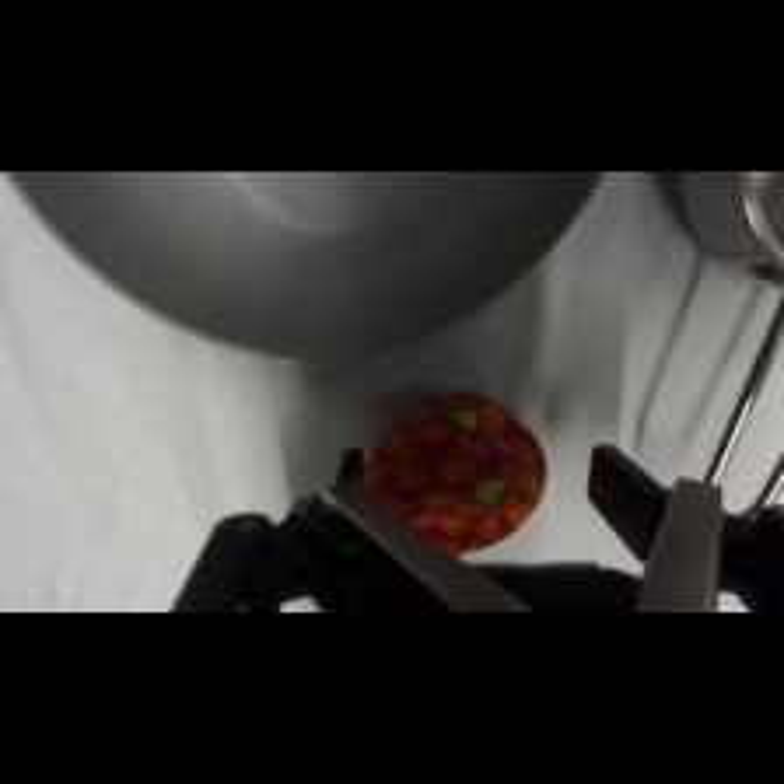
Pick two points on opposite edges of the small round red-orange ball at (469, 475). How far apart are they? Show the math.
True size ≈ 6.2 cm
Edges: (401, 421), (524, 520)
Apparent size = √((524 − 401)² + (520 − 421)²) = 158 px
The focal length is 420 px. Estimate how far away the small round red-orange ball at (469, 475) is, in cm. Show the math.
Depth = focal length × true size / apparent size = 420 × 6.2 / 158 = 16.5 cm
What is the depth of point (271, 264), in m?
0.157
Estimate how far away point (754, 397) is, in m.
0.149
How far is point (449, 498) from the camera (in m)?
0.156
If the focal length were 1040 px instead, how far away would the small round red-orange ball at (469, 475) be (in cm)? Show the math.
Depth = focal length × true size / apparent size = 1040 × 6.2 / 158 = 40.8 cm
